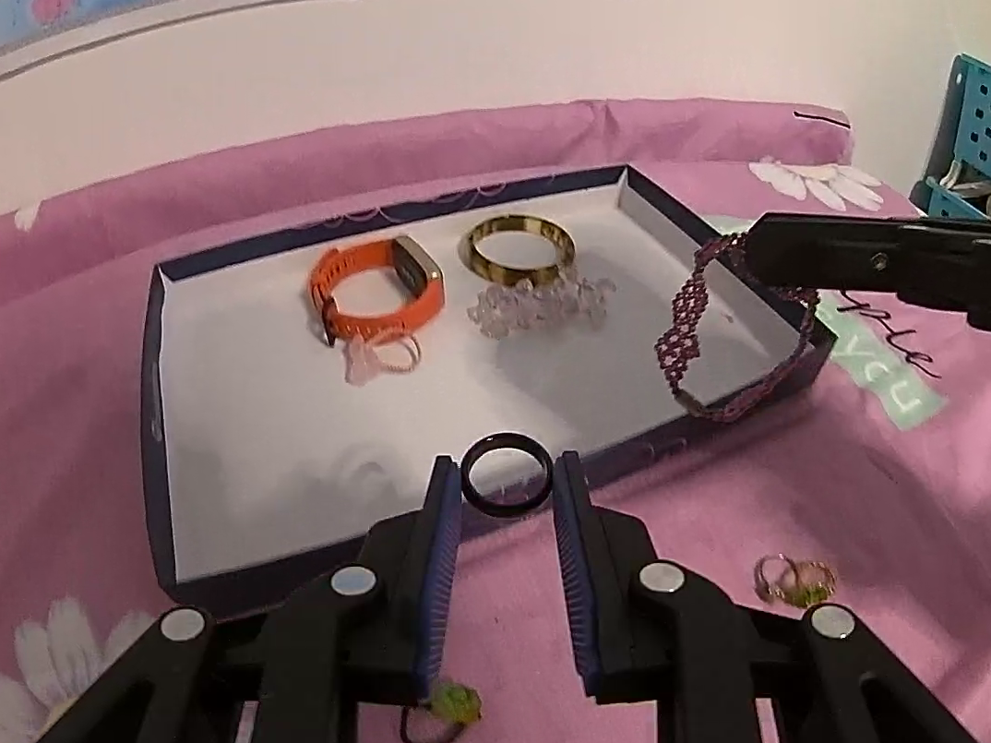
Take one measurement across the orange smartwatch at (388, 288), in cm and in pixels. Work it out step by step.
Real size ≈ 6.3 cm
Edge pixels: (312, 303), (442, 278)
Size in pixels = √((442 − 312)² + (303 − 278)²) = 132 px
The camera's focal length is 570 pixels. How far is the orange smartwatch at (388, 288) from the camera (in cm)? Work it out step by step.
Distance from the camera = focal length × real size ÷ size in pixels = 570 × 6.3 ÷ 132 = 27.2 cm
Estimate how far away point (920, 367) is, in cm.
26.8
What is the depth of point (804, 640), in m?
0.06
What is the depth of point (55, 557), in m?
0.16
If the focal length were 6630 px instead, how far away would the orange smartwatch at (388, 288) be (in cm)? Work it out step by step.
Distance from the camera = focal length × real size ÷ size in pixels = 6630 × 6.3 ÷ 132 = 316.4 cm
